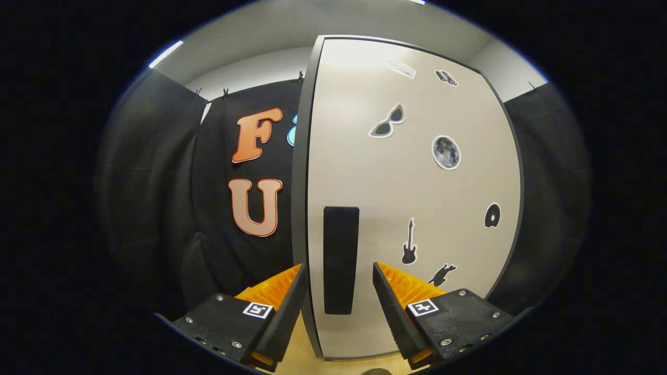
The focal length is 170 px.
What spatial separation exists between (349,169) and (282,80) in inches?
39.41

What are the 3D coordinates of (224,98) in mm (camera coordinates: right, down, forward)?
(-749, -724, 761)

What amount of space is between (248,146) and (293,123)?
0.26 metres

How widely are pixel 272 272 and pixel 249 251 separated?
16.5 centimetres

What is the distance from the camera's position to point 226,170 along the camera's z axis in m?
0.74

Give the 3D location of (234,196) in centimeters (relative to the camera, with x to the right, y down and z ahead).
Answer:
(-50.9, 1.0, 73.0)

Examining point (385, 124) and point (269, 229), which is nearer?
point (385, 124)

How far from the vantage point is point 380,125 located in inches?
7.01

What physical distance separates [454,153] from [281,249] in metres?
0.75

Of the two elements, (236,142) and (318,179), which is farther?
(236,142)

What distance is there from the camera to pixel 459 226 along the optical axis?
0.18 m

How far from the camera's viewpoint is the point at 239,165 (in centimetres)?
73.1

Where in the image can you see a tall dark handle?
(341,259)

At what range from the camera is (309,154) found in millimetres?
180

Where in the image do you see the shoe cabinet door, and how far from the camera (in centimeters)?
(417, 198), 17.8 centimeters

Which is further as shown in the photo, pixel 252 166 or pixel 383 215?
pixel 252 166

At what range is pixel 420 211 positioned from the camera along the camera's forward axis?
0.585 feet

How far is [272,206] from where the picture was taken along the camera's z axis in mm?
707

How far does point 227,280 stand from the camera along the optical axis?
2.386 ft
